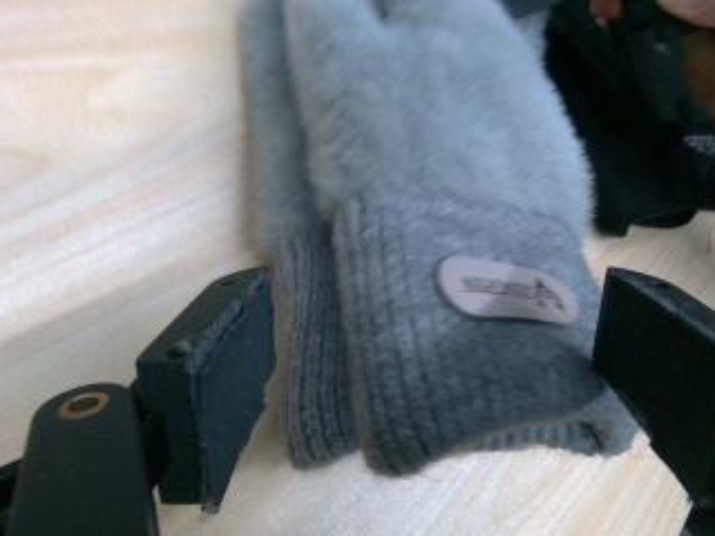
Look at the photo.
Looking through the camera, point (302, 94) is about 15.1 centimeters away.
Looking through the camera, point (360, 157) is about 13.2 centimeters away.
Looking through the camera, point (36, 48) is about 15.4 centimeters away.
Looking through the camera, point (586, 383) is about 9.1 centimeters away.
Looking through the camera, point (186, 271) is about 14.8 centimeters away.
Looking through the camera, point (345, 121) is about 13.7 centimeters away.
